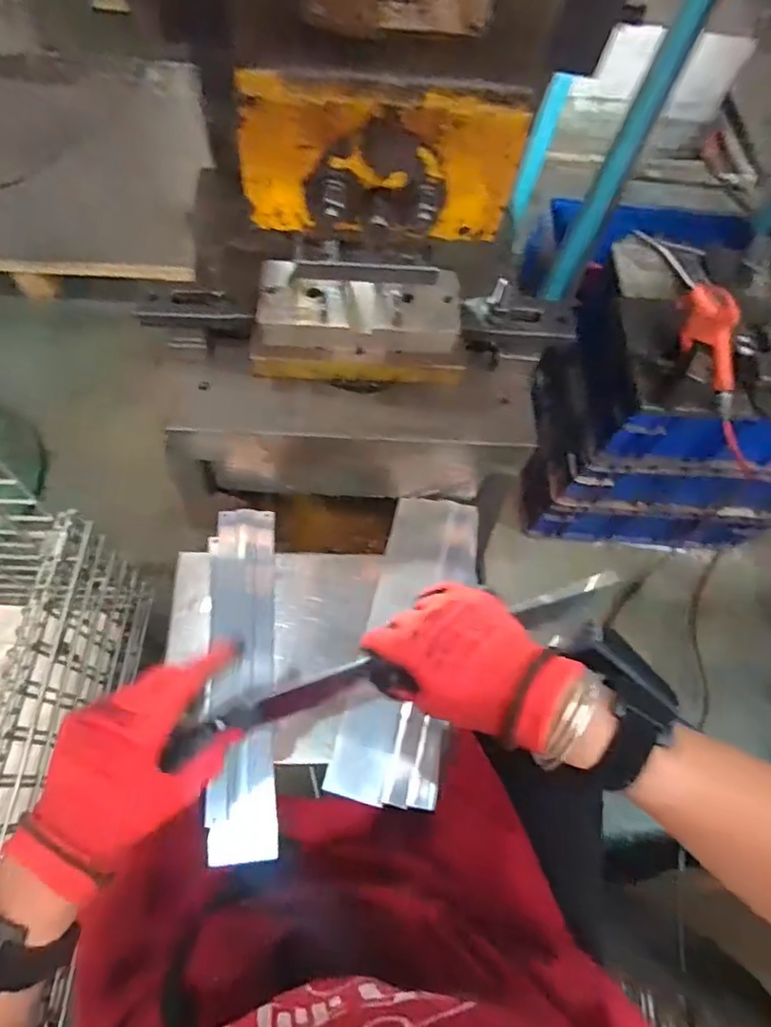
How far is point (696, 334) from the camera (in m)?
0.724
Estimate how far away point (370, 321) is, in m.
0.543
